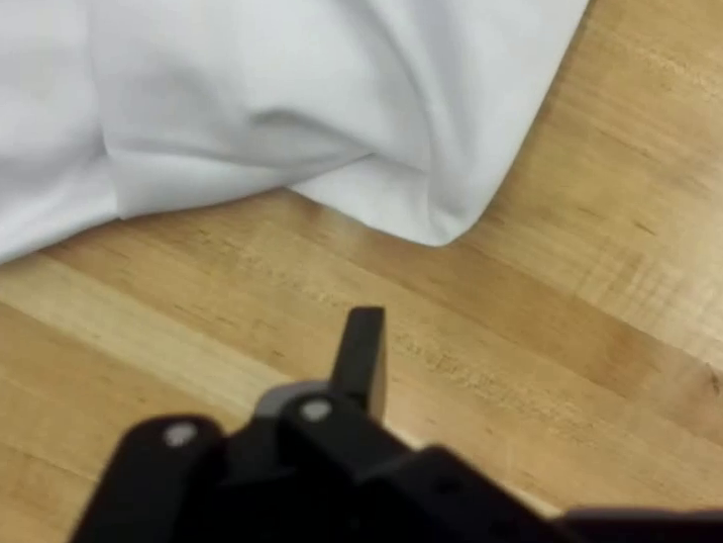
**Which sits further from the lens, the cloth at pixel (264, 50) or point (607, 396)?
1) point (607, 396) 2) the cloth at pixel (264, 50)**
1) point (607, 396)

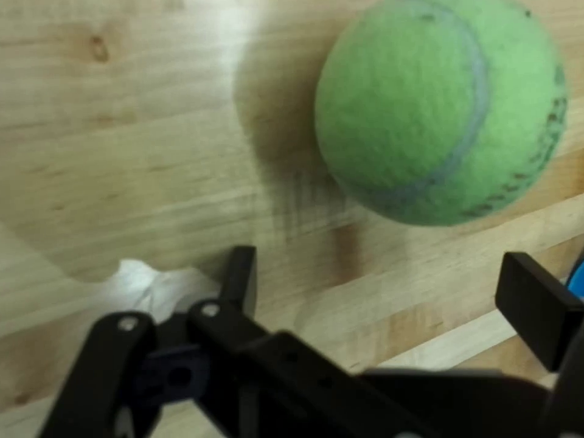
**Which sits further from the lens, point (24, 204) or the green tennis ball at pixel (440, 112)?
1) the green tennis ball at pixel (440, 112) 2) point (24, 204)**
2) point (24, 204)

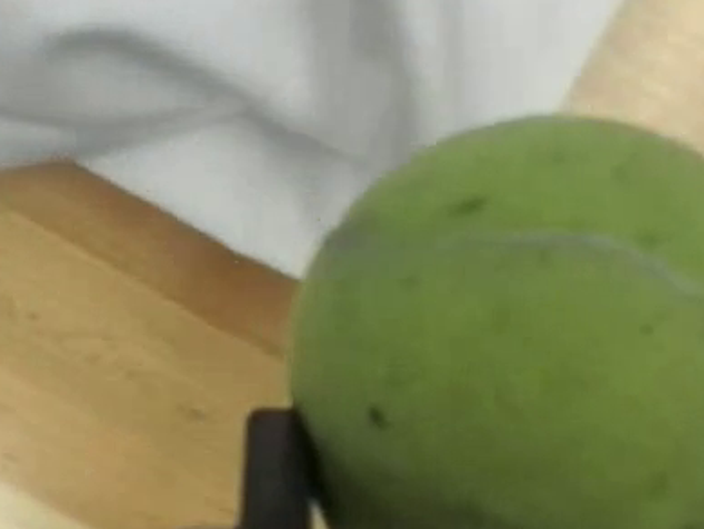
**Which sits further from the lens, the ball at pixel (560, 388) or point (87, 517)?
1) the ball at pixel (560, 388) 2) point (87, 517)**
2) point (87, 517)

